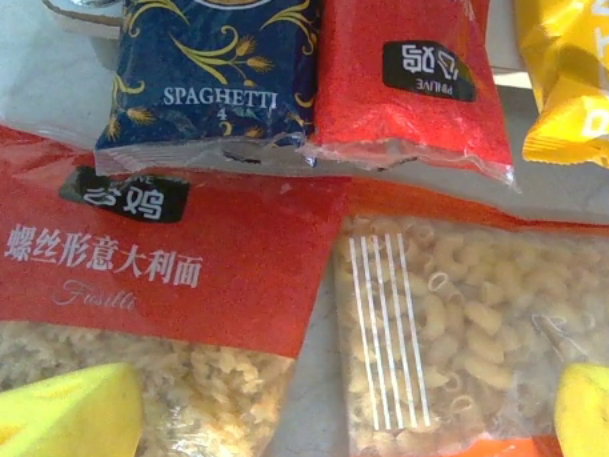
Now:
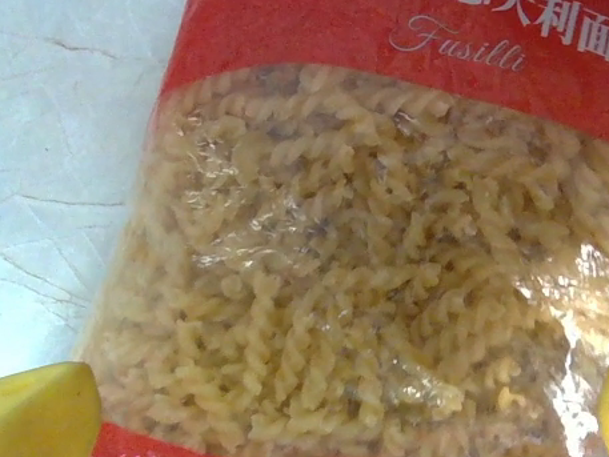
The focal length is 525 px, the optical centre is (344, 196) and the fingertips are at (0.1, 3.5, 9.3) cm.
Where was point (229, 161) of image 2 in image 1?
out of view
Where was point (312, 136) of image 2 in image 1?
[12, 363]
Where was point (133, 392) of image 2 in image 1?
out of view
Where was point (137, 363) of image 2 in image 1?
out of view
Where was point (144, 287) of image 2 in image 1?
out of view
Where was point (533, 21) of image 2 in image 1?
[144, 271]
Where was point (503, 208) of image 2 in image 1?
[148, 386]
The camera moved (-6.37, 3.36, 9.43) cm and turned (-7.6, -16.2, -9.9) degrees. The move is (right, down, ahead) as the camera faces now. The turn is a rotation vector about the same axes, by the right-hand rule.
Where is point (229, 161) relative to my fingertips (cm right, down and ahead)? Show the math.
Same point in image 1: out of view, so can't triangulate
Estimated depth ≈ 13.8 cm
Right of the camera = (x − centre x) × depth ÷ focal length = (229 − 344) × 13.8 ÷ 525 = -3.0 cm
Down from the camera = (y − centre y) × depth ÷ focal length = (161 − 196) × 13.8 ÷ 525 = -0.9 cm
From the fingertips = (right, down, depth) − fingertips = (-3.0, -0.9, 13.8) − (0.1, 3.5, 9.3) = (-3.1, -4.4, 4.5) cm
Is that point where the fingertips would close? no
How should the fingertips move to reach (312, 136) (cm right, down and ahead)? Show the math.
Same point in image 1: (12, 363)
Lens distortion: small
Without the rotation = (12, 363) rotated by (7.6, 16.2, 9.9) degrees = (183, 235)
Disparity in x = 183 − 312 = -129 px
Pixels from centre = 183 − 344 = -161 px
Depth = (focal length × move right − pixels from centre × move ahead) ÷ disparity = (525 × (-6.37) − (-161) × 9.43) ÷ (-129) = (-3344.25 − (-1518.23)) ÷ (-129) = -1826.02 ÷ (-129) = 14.2 cm
Right of the camera = (x − centre x) × depth ÷ focal length = (312 − 344) × 14.2 ÷ 525 = -0.9 cm
Down from the camera = (y − centre y) × depth ÷ focal length = (136 − 196) × 14.2 ÷ 525 = -1.6 cm
From the fingertips = (right, down, depth) − fingertips = (-0.9, -1.6, 14.2) − (0.1, 3.5, 9.3) = (-1.0, -5.1, 4.9) cm
Is that point where the fingertips would close? no
